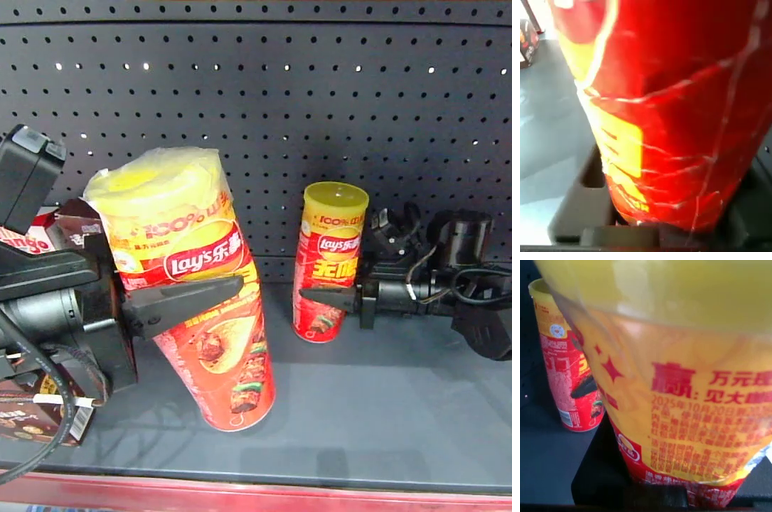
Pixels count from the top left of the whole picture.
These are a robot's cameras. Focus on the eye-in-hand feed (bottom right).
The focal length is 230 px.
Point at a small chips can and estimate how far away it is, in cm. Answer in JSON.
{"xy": [567, 380], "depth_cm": 25.0}
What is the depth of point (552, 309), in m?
0.20
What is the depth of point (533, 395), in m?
0.33
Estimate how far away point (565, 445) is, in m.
0.29
